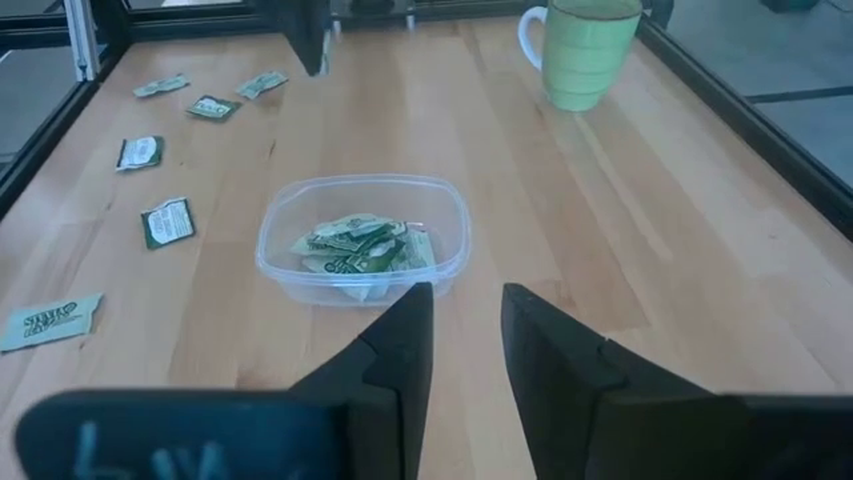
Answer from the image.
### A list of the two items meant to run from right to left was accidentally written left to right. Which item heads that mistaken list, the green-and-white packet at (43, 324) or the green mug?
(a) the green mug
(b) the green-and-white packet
b

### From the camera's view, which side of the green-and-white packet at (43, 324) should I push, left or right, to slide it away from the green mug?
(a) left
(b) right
b

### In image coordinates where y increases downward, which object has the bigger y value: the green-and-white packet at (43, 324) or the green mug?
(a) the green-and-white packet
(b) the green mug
a

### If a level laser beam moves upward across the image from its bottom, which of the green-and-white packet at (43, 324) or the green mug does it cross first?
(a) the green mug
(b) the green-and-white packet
b

